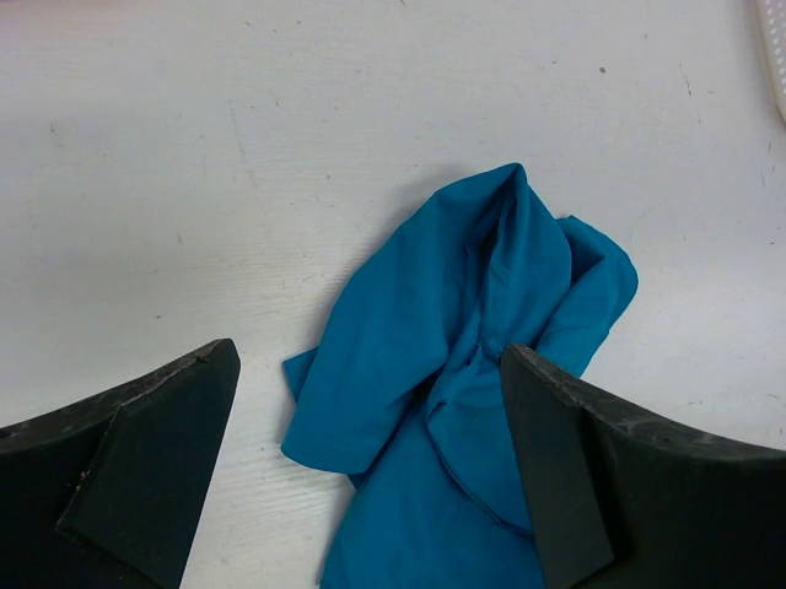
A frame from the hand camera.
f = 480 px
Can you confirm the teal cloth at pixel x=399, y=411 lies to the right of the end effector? Yes
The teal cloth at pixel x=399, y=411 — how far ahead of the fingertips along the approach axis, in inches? 2.3
